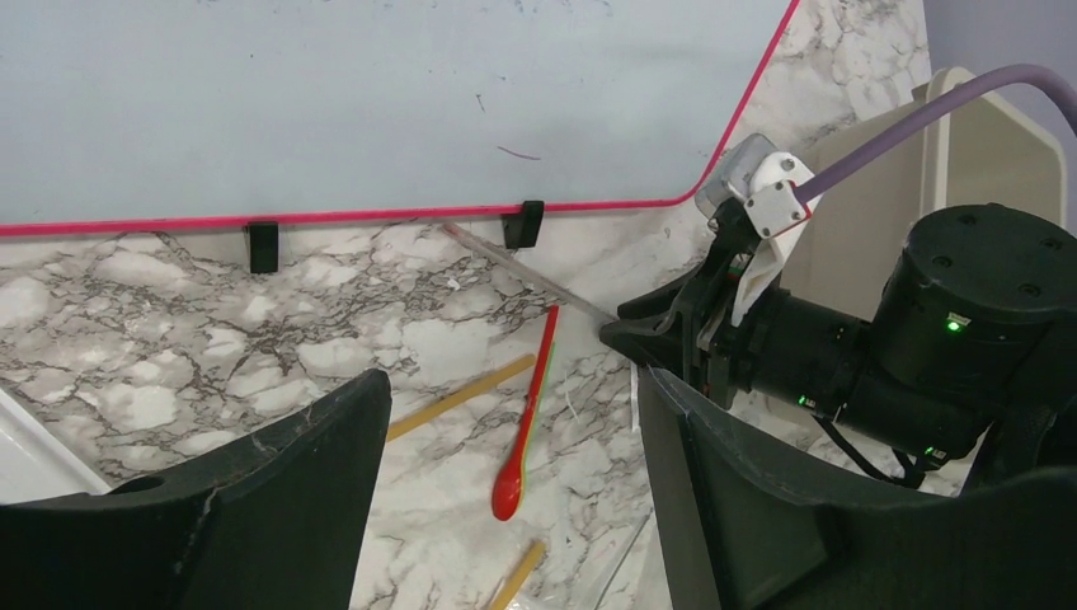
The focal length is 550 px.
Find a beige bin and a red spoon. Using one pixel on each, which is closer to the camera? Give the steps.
Beige bin: pixel (984, 158), depth ≈ 49.3 cm
Red spoon: pixel (509, 482), depth ≈ 35.6 cm
Comparison: 35.6 < 49.3
Answer: red spoon
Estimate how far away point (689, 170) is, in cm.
38.0
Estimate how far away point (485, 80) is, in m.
0.271
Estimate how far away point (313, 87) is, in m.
0.239
